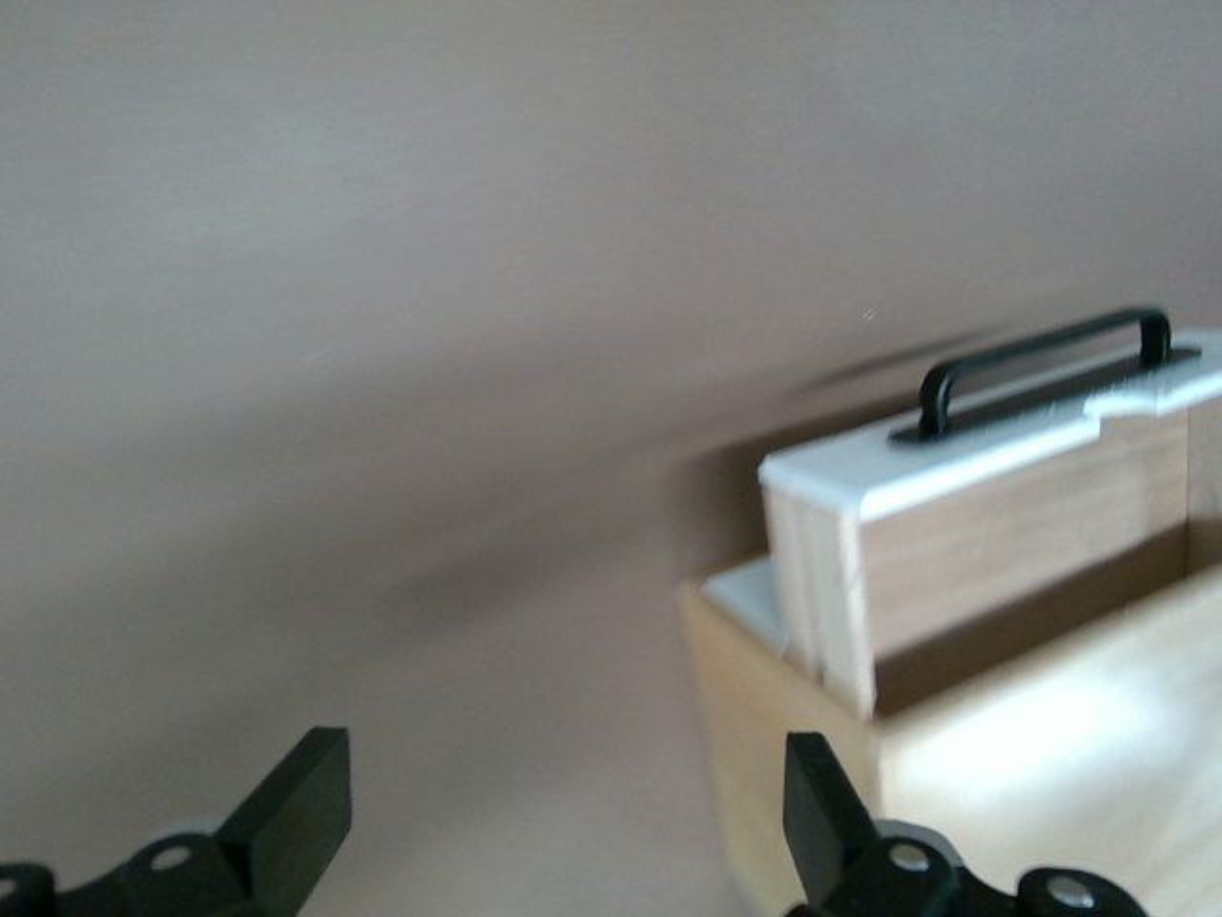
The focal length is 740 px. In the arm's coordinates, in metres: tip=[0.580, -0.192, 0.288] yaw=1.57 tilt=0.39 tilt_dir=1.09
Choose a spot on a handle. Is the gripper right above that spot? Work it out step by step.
Handle: at (1156, 325)
Going straight down, the gripper lands at: (425, 457)
Gap right in the picture: about 0.393 m
Gap up in the picture: about 0.064 m
Picture right, in the arm's axes = (cos(yaw), sin(yaw)) = (cos(1.57), sin(1.57)) = (0.001, 1.000)
Picture up, in the arm's axes = (-sin(yaw), cos(yaw)) = (-1.000, 0.001)
Move = gap right * picture right + gap up * picture up = 0.393 * (0.001, 1.000) + 0.064 * (-1.000, 0.001) = (-0.064, 0.393) m
Target = tip + move = (0.580, -0.192) + (-0.064, 0.393) = (0.516, 0.201) m
Distance to move = sqrt((-0.064)^2 + 0.393^2) = 0.398 m
Lined up (within 0.02 m)? 0.398 >= 0.02, so no
